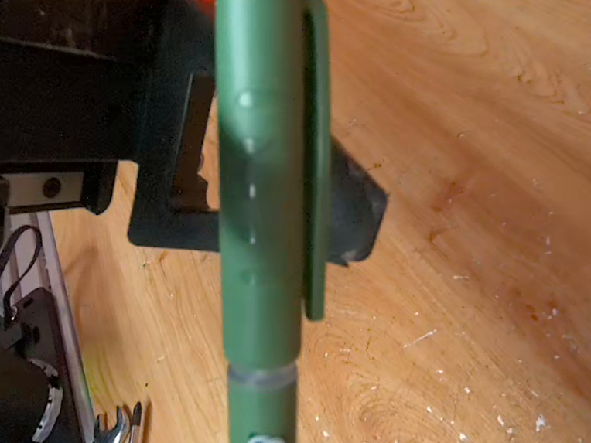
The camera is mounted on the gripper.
Looking at this photo, what's the depth of the dark green pen cap at (263, 125)? Reply in plain English.
Answer: 2.8 inches, roughly.
Looking at this photo, what's the depth of the point at (347, 8)? Reply in plain English.
Answer: 19.5 inches, roughly.
Looking at this photo, what's the depth of the point at (388, 83)? Reply in plain English.
Answer: 16.8 inches, roughly.
Looking at this photo, what's the depth of the point at (55, 437)? Reply in plain English.
Answer: 13.8 inches, roughly.
Looking at this photo, what's the depth of the point at (382, 116)? Reply in plain English.
Answer: 16.2 inches, roughly.
